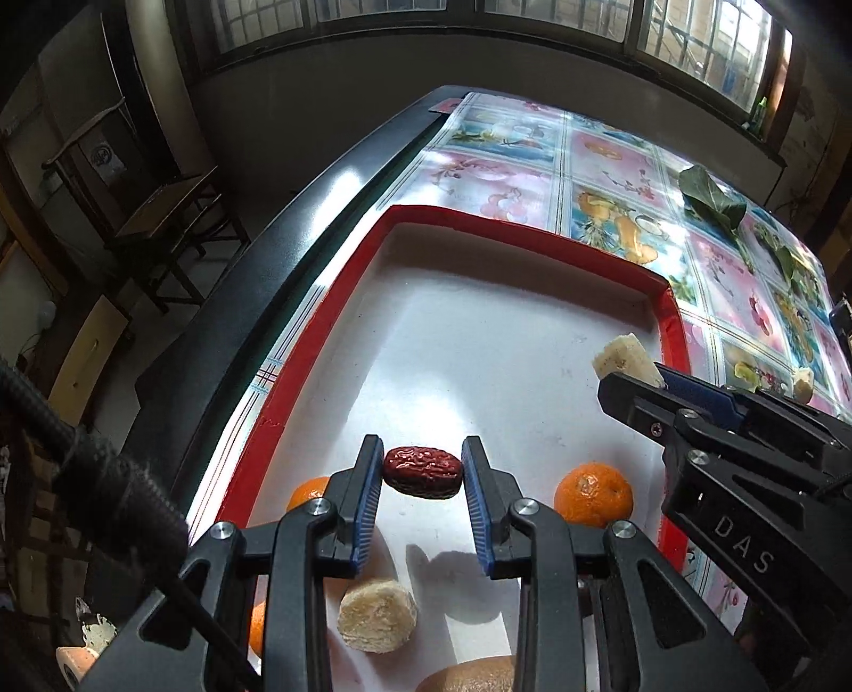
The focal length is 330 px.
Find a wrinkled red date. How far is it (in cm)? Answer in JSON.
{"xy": [421, 471], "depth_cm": 10.4}
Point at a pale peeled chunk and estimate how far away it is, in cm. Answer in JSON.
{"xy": [377, 618], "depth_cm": 9.7}
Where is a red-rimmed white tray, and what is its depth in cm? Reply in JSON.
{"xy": [457, 325], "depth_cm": 18.7}
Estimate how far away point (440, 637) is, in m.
0.107
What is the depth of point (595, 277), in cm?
19.3
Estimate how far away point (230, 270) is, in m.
0.216
